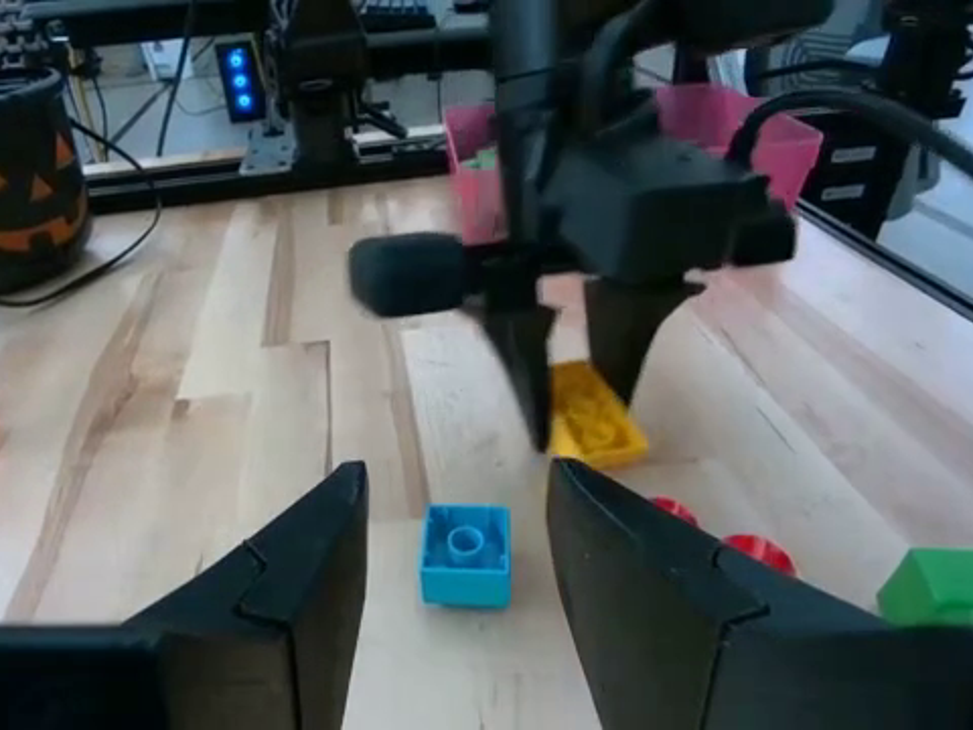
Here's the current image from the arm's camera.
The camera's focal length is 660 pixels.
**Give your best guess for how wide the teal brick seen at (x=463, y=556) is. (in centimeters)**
The teal brick seen at (x=463, y=556): about 3.2cm.

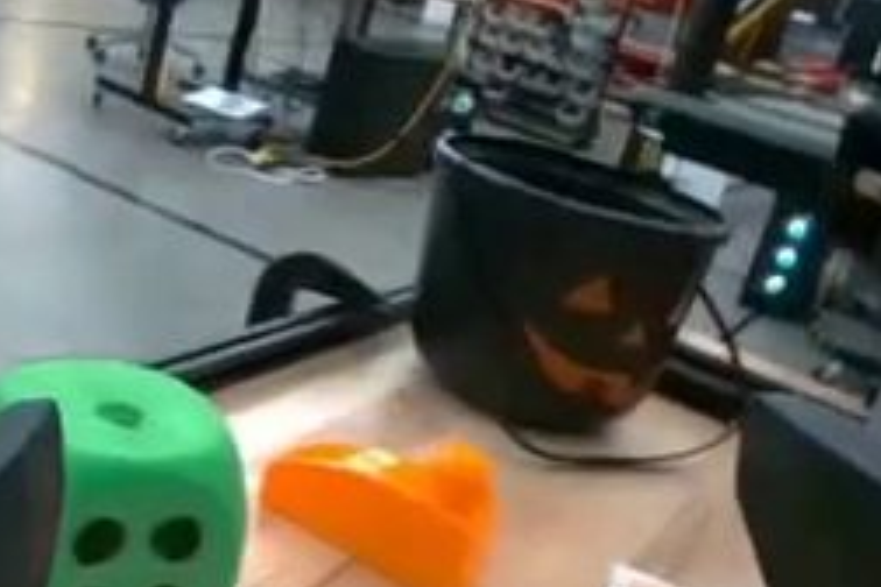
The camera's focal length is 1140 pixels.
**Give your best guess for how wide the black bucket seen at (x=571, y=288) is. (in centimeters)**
The black bucket seen at (x=571, y=288): about 14.7cm.

